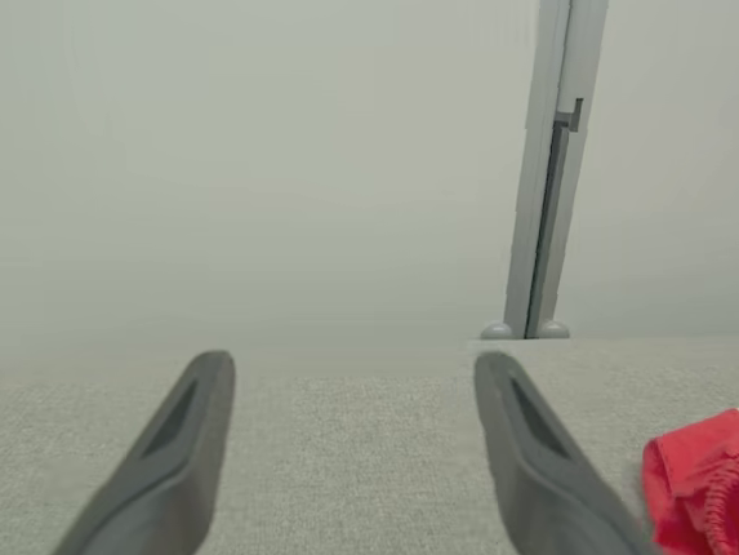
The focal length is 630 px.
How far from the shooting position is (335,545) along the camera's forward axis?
0.266 m

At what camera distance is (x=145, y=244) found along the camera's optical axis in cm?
73.0

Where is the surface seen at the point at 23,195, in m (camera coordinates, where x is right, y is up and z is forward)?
(-0.378, 0.091, 0.705)

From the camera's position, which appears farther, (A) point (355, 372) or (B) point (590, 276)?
(B) point (590, 276)

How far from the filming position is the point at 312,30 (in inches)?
25.73

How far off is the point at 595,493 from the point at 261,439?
0.290m

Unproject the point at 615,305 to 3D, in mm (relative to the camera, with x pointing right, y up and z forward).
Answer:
(309, -33, 790)

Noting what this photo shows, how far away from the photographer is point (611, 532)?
69 millimetres

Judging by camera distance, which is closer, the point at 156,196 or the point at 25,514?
the point at 25,514

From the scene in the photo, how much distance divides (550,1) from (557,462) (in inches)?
26.28

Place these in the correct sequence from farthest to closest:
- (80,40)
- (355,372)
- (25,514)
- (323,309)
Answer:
(323,309), (80,40), (355,372), (25,514)

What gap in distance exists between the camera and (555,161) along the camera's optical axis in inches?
28.70

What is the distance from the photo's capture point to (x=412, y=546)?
26.5cm

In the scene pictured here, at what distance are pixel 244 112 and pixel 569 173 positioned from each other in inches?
14.29

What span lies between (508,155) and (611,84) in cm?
12.8

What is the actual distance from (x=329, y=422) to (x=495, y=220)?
1.440ft

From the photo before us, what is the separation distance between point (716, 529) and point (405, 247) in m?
0.545

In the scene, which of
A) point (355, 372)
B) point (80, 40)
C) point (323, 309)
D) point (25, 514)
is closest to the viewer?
point (25, 514)

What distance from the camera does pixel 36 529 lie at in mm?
278

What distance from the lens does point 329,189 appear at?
0.715m

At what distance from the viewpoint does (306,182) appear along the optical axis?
71.0 centimetres

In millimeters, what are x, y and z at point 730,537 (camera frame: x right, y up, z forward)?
(130, -93, 219)

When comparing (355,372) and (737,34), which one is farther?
(737,34)
